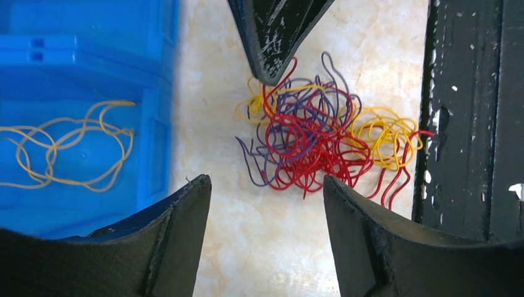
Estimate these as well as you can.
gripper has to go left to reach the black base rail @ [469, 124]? No.
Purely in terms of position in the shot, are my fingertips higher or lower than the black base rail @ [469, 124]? Lower.
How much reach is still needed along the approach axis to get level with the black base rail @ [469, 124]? 110mm.
